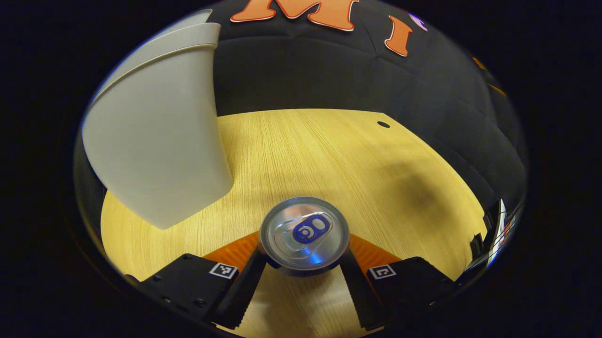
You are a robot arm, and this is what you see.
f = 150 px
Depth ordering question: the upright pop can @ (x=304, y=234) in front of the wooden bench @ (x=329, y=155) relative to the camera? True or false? True
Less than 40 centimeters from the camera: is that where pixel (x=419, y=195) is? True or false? True
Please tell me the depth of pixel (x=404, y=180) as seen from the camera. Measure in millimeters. 281 millimeters
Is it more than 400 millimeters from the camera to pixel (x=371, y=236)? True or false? False
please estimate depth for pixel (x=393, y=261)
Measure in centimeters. 7.4 centimeters
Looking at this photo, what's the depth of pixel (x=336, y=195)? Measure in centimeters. 24.5 centimeters
